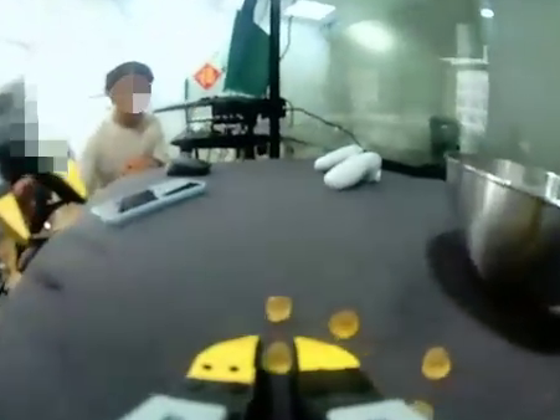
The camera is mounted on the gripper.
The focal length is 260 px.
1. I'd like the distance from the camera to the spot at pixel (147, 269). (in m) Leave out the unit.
0.184
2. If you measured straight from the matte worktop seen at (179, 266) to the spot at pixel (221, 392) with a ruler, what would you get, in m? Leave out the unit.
0.143
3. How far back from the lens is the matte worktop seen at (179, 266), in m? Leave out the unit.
0.191
